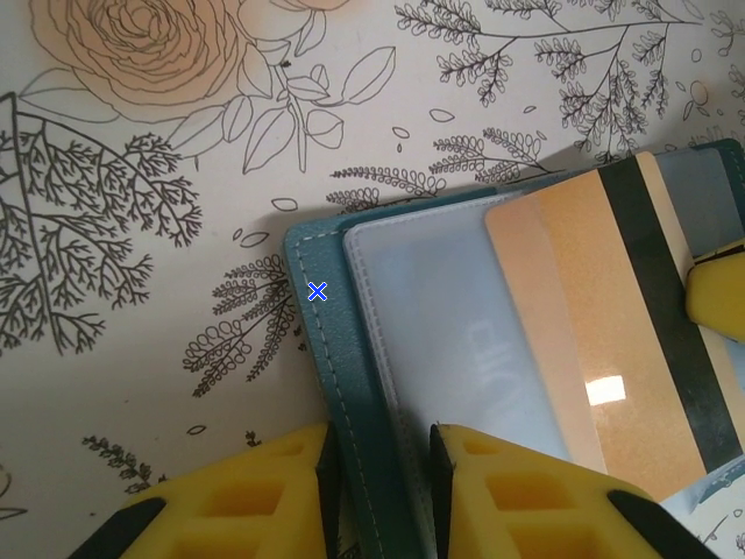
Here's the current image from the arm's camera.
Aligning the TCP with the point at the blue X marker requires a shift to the left.
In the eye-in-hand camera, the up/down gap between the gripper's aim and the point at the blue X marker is 3.0 cm up.
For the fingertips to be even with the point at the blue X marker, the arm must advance 1.2 cm.
